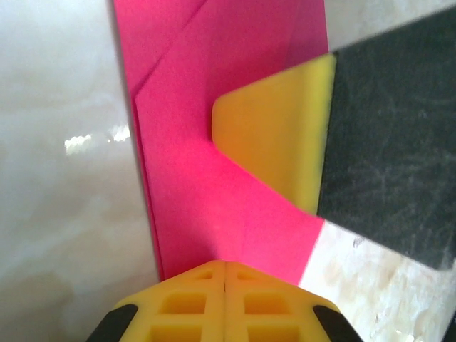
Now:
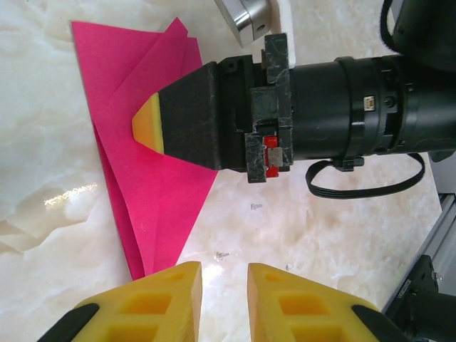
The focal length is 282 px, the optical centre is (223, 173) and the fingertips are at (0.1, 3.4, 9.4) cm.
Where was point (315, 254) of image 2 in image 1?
[402, 292]
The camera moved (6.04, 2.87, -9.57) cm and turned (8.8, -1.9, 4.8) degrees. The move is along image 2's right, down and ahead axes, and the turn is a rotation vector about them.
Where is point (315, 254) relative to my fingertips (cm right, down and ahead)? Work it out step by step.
In image 1: (402, 292)
Lens distortion: small
Without the rotation = (402, 292) rotated by (-8.8, 1.9, -4.8) degrees = (443, 333)
Parallax in x = 443 - 315 = 128 px
Pixels from centre = 443 - 223 = 220 px
Depth = (focal length * move right - pixels from centre * move ahead) / parallax = (282 * 6.04 - 220 * (-9.57)) / 128 = (1703.28 - (-2105.4)) / 128 = 3808.68 / 128 = 29.8 cm
Right of the camera = (x - centre x) * depth / focal length = (315 - 223) * 29.8 / 282 = 9.7 cm
Down from the camera = (y - centre y) * depth / focal length = (254 - 173) * 29.8 / 282 = 8.6 cm
From the fingertips = (right, down, depth) - fingertips = (9.7, 8.6, 29.8) - (0.1, 3.4, 9.4) = (9.6, 5.2, 20.4) cm
Between the fingers? no
